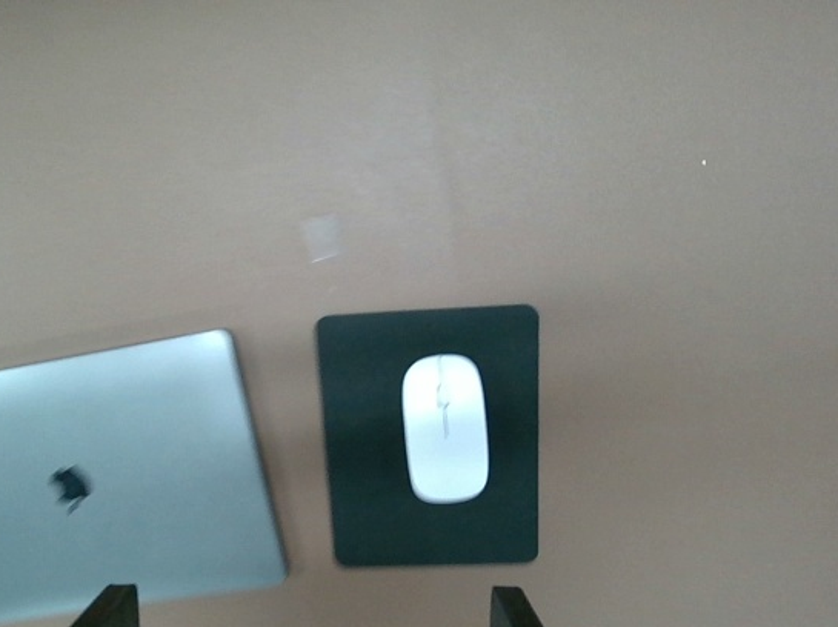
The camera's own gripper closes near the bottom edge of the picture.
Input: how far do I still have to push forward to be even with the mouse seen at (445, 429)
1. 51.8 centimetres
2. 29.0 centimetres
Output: 2
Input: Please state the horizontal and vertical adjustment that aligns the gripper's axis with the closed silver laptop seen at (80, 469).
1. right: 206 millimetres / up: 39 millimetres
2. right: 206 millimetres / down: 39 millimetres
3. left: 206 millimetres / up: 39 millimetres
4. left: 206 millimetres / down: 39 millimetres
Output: 4
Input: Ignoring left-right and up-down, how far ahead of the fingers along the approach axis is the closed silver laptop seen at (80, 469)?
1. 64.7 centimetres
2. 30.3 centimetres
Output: 2
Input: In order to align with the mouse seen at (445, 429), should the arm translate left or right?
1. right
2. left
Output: 1
